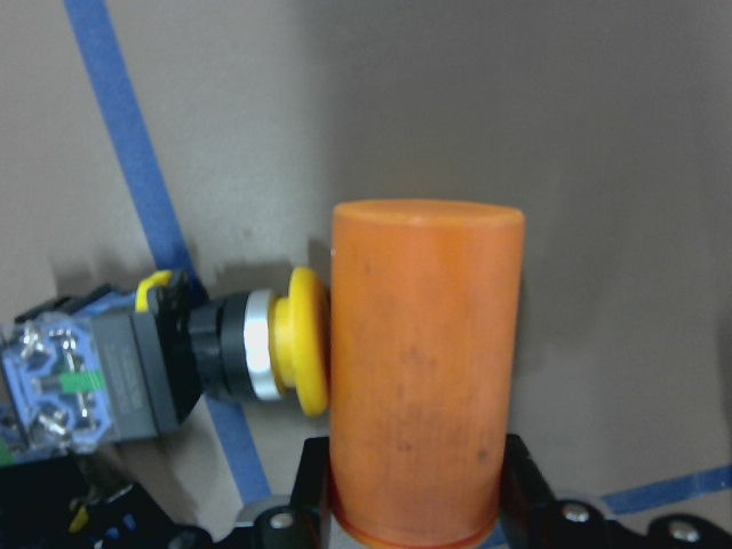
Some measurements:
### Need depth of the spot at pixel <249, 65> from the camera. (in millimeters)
That's 178 mm.

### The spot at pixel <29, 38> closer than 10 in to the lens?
Yes

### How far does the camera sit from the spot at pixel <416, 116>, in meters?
Roughly 0.184 m from the viewpoint.

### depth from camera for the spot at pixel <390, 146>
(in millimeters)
Roughly 186 mm from the viewpoint.

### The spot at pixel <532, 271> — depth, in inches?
It's 7.8 in away.

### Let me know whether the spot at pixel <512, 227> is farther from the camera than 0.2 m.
No

